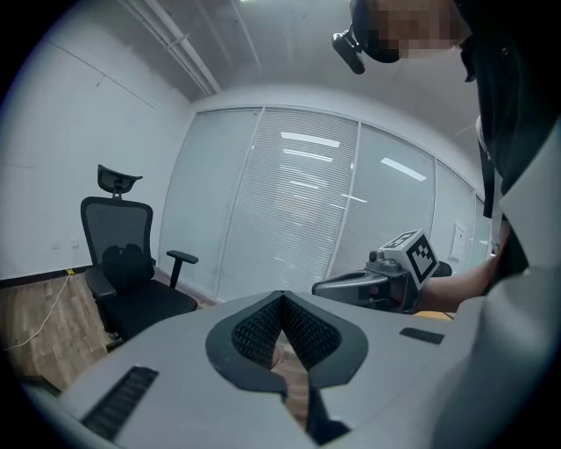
- does the spot at 215,160 sit further than 2.6 m away from the lens
A: No B: Yes
- A
- Tell me the distance from the viewpoint to the spot at 270,267.
A: 1.25 m B: 0.51 m C: 0.80 m
- A
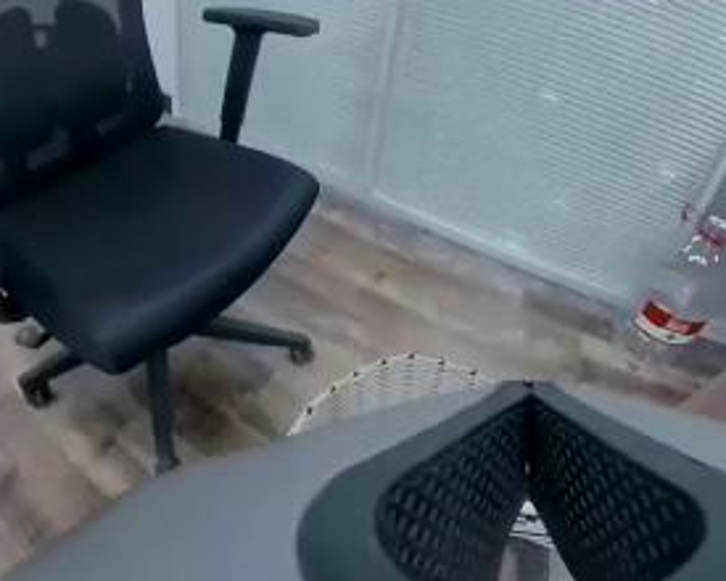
- does the spot at 555,159 sit further than 1.7 m away from the lens
A: No B: Yes
- A
- Tell me the distance from the viewpoint to the spot at 582,257.
A: 0.48 m B: 1.05 m C: 0.71 m D: 0.32 m
- B
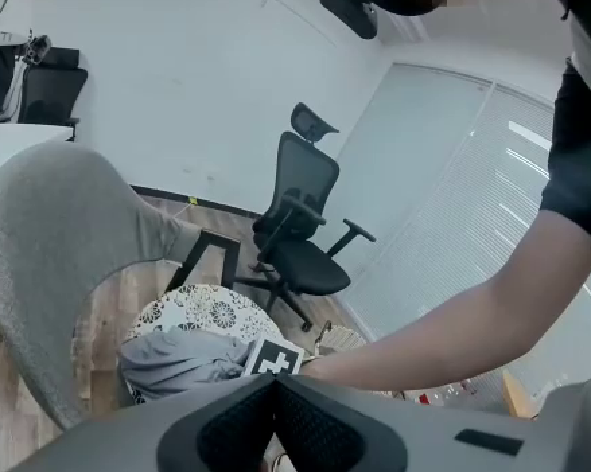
- does the spot at 349,153 sit further than 1 m away from the lens
A: Yes B: No
- A
- Tell me the distance from the viewpoint to the spot at 434,167.
A: 2.32 m B: 1.50 m
- B
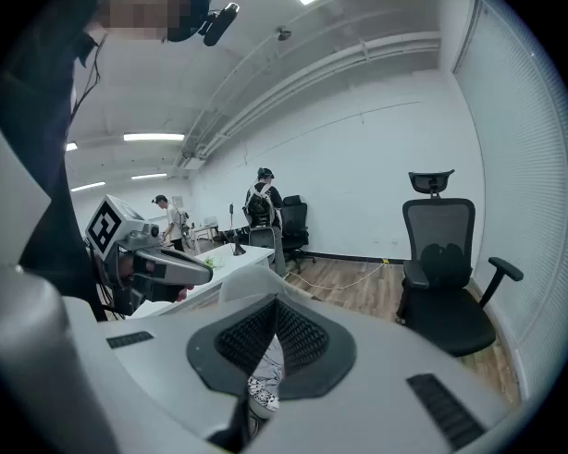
- does the spot at 284,123 sit further than 0.9 m away from the lens
A: Yes B: No
- A
- Tell me the distance from the viewpoint to the spot at 350,206.
A: 4.00 m B: 1.92 m
- B
